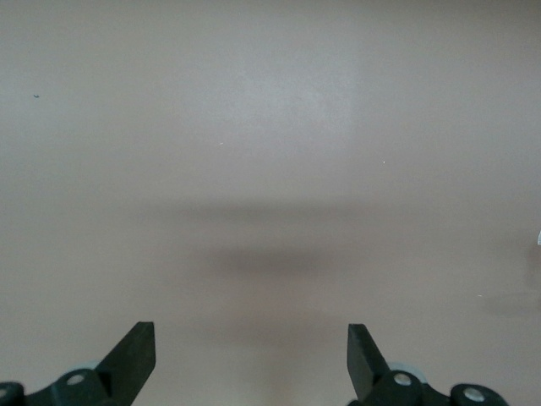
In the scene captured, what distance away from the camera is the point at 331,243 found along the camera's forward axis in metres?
0.57

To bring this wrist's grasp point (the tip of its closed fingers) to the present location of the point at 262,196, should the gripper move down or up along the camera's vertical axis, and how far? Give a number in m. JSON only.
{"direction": "up", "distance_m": 0.079}

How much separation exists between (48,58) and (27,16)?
6.6 centimetres

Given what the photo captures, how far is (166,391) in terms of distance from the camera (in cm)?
63.1

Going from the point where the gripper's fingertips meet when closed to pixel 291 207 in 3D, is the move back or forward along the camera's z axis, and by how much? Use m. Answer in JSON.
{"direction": "forward", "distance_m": 0.398}

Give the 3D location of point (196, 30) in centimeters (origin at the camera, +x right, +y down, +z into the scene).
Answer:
(-12.1, -27.7, 51.3)

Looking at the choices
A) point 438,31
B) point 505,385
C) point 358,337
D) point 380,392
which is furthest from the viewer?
point 505,385

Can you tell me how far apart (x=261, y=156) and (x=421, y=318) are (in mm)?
414

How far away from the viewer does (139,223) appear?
57.1cm

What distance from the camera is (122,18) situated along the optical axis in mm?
510

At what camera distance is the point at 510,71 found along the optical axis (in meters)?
0.52

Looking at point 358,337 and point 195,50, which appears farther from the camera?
point 195,50

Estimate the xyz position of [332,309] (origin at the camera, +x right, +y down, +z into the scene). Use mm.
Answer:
(108, 188, 596)

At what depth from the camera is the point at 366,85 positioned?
1.724 ft

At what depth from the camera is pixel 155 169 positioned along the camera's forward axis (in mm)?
553

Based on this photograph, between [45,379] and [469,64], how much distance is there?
0.94m

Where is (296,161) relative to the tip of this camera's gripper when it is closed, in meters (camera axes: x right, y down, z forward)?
(0.049, -0.137, 0.384)

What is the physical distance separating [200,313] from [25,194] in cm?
37.0

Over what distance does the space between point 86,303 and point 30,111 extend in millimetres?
346

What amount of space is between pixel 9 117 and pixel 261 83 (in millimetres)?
422

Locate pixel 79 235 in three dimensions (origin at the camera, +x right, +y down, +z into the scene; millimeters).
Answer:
(-344, 51, 576)

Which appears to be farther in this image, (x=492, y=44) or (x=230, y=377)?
(x=230, y=377)

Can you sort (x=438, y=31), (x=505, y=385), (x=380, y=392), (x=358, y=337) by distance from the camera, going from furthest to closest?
(x=505, y=385) → (x=438, y=31) → (x=358, y=337) → (x=380, y=392)

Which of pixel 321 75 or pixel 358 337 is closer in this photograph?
pixel 358 337

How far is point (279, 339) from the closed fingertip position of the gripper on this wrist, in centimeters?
48.1

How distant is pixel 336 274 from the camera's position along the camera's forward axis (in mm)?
583

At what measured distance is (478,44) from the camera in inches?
20.16
